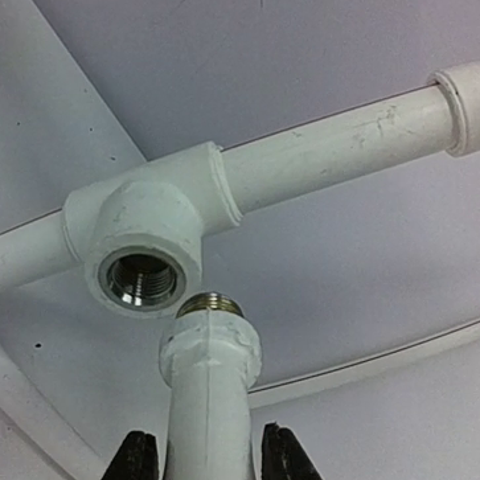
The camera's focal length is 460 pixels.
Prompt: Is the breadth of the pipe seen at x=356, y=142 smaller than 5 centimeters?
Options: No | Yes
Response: Yes

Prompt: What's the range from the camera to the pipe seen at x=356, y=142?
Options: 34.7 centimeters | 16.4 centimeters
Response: 16.4 centimeters

